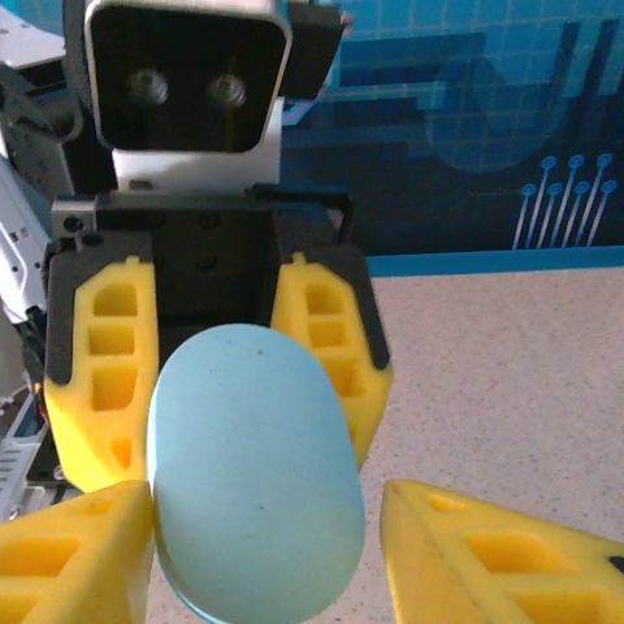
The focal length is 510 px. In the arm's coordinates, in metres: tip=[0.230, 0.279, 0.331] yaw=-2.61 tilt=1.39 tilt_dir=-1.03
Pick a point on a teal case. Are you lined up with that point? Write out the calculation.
Teal case: at (250, 469)
Where the gripper would land, going straight down: (269, 506)
Offset right in the picture ≈ -0.003 m
Offset up in the picture ≈ 0.003 m
Picture right, in the arm's axes = (cos(yaw), sin(yaw)) = (cos(-2.61), sin(-2.61)) = (-0.862, -0.507)
Picture up, in the arm's axes = (-sin(yaw), cos(yaw)) = (0.507, -0.862)
Move = offset right × picture right + offset up × picture up = -0.003 × (-0.862, -0.507) + 0.003 × (0.507, -0.862) = (0.004, -0.001) m
New position = tip + move = (0.230, 0.279) + (0.004, -0.001) = (0.234, 0.278) m
Length of the move = √(0.004² + (-0.001)²) = 0.004 m
Lined up (within 0.02 m)? 0.004 < 0.02, so yes
